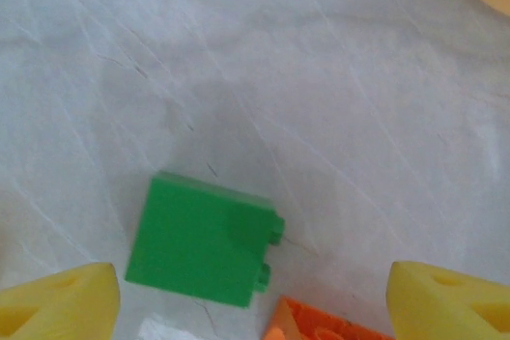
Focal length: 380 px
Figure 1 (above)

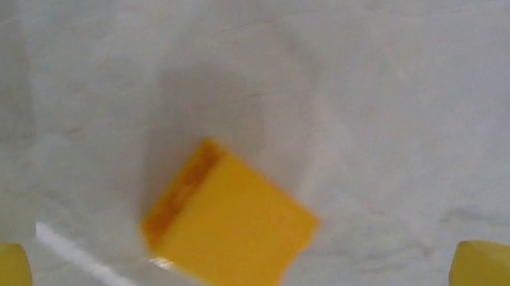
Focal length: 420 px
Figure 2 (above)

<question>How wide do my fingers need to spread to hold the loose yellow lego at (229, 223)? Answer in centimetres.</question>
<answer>about 4.0 cm</answer>
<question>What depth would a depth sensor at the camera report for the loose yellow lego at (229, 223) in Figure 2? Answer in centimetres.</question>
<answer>about 10.6 cm</answer>
